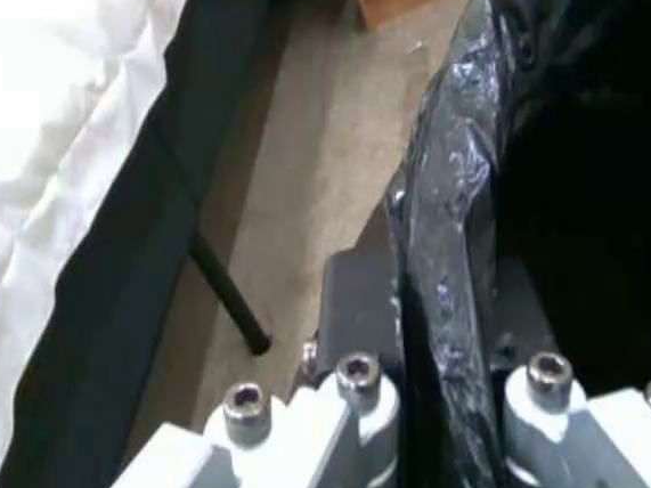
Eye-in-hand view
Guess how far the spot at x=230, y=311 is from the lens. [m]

It's roughly 0.759 meters from the lens.

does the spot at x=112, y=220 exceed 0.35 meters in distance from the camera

Yes

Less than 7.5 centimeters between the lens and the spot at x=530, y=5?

No

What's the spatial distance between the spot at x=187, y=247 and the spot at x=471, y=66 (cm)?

roughly 54.8 centimeters

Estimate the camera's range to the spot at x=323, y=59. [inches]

48.2 inches, roughly.

